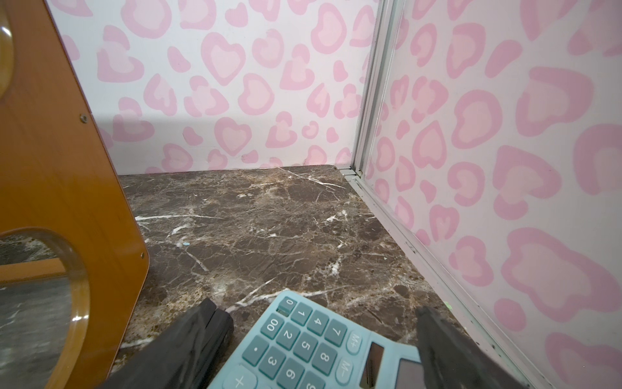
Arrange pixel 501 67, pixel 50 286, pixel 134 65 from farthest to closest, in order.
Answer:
1. pixel 134 65
2. pixel 501 67
3. pixel 50 286

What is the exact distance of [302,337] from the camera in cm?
17.8

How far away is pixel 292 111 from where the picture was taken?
0.481 m

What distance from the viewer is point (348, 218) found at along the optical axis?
0.348 metres

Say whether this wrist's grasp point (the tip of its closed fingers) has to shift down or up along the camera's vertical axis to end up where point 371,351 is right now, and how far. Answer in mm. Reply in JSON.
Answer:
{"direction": "down", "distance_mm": 63}

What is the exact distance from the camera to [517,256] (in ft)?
0.840

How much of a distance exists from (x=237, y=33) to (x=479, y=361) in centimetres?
49.3

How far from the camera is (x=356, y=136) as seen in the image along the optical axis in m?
0.537

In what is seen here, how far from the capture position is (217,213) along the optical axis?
13.12 inches

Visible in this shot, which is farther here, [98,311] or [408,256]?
[408,256]

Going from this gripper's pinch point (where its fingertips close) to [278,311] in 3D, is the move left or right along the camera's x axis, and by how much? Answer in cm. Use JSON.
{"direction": "left", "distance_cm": 2.9}

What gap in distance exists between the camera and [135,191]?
14.26 inches

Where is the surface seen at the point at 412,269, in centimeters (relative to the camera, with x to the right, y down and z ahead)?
(13.2, 8.8, 27.6)

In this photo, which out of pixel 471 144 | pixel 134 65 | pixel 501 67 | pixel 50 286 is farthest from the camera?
pixel 134 65

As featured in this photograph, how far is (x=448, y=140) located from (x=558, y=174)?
0.132m

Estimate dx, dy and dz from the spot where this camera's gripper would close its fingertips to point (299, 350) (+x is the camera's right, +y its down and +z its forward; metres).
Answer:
(-0.008, 0.063, 0.075)

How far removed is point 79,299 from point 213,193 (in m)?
0.234

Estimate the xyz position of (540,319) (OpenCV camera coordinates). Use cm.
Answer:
(25.5, 12.8, 23.9)

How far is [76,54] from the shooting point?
0.354 metres

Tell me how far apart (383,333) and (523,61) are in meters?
0.311

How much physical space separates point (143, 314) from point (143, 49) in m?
0.398

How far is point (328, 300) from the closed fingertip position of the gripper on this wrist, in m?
0.146

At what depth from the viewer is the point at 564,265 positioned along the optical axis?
219 mm

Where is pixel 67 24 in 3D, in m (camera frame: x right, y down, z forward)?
(-0.374, -0.247, 0.337)

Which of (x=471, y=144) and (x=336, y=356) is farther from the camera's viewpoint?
(x=471, y=144)

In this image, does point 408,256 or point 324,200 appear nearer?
point 408,256

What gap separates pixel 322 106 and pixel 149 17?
33.3 cm
